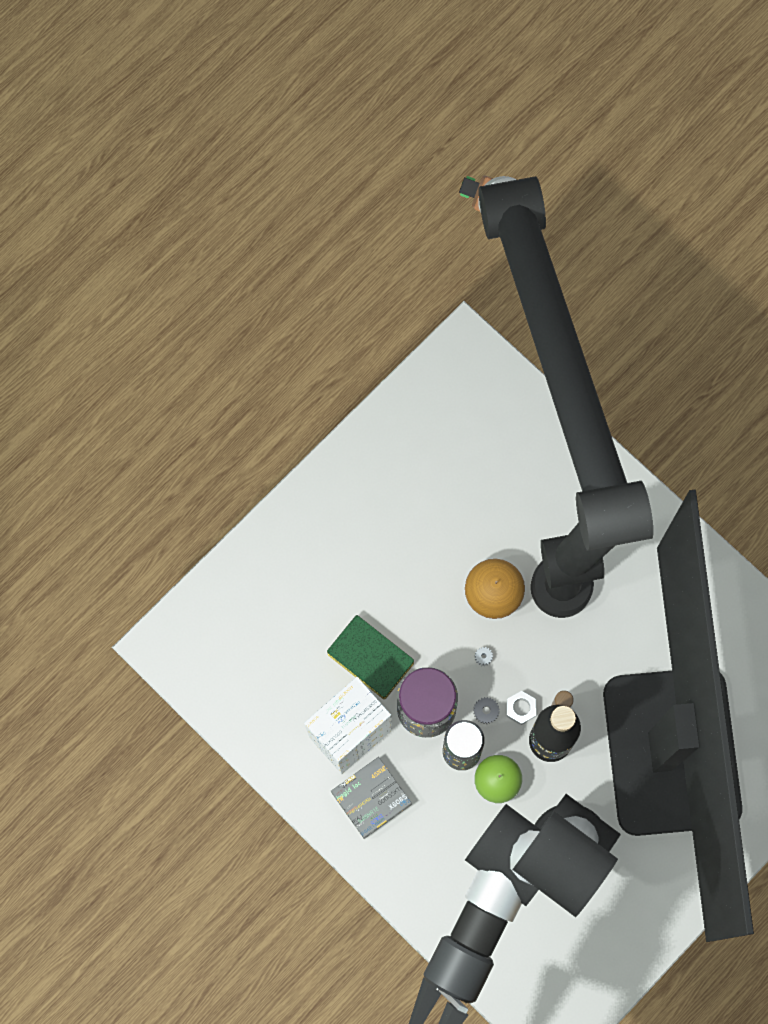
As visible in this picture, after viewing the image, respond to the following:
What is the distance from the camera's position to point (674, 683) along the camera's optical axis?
8.751 ft

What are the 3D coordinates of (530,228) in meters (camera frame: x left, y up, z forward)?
(-0.176, 0.340, 2.432)

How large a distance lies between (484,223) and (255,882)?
1.330 metres

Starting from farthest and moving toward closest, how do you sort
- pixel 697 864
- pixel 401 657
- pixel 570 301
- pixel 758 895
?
pixel 570 301 > pixel 758 895 > pixel 401 657 > pixel 697 864

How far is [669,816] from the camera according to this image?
108.15 inches

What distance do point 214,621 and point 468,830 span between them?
45.5cm

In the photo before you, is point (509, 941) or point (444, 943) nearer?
point (444, 943)

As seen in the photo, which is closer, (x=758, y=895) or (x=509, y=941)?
(x=509, y=941)

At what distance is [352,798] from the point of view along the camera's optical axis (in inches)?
107.84

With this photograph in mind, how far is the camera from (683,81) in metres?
3.672

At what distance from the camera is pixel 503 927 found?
2328 mm

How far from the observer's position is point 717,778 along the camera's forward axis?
2.392 metres

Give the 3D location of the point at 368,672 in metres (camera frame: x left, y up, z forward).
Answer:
(0.021, -0.220, 2.778)

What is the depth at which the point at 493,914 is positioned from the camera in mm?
2318

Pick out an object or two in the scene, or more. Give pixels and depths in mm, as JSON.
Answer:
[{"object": "gear", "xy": [483, 660], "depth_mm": 2794}, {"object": "box", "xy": [349, 725], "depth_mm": 2632}]

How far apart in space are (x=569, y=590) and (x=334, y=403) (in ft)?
3.056

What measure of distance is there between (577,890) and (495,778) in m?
0.482

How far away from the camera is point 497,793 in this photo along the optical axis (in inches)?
106.82
